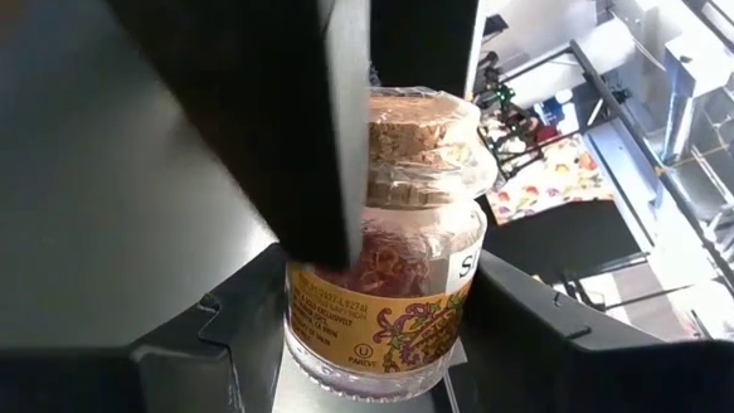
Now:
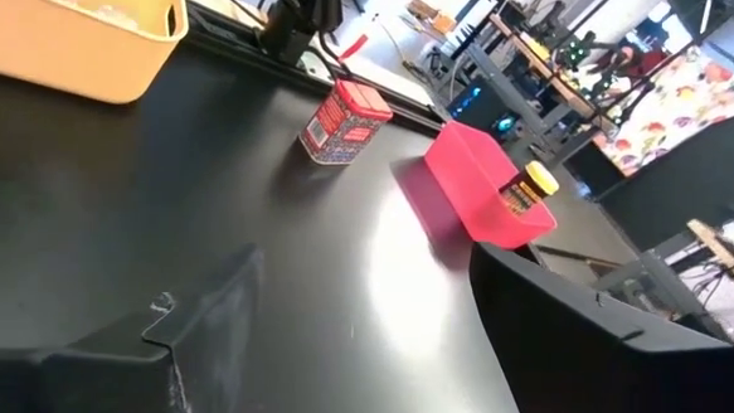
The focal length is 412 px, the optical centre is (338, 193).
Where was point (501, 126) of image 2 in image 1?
hidden
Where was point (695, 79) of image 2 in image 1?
[571, 161]
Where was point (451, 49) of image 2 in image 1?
hidden
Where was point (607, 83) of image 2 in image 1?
[509, 140]
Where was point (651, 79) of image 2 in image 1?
[542, 150]
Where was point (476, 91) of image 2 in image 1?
hidden
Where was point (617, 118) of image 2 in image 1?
[507, 173]
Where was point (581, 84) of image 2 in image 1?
[488, 133]
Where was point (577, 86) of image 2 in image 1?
[485, 133]
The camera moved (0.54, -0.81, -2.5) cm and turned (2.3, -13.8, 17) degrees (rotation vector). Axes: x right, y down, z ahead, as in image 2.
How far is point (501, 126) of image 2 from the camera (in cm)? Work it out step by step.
In image 1: hidden, so can't triangulate
Depth by eye ≈ 334.4 cm
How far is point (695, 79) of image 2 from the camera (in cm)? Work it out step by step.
In image 1: (571, 161)
Lens distortion: small
Corrected for the turn = (571, 161) rotated by (-2.3, 13.8, -17) degrees = (700, 78)
Disparity in x = 700 - 695 = 5 px, too small to triangulate
Depth by eye ≈ 359.0 cm
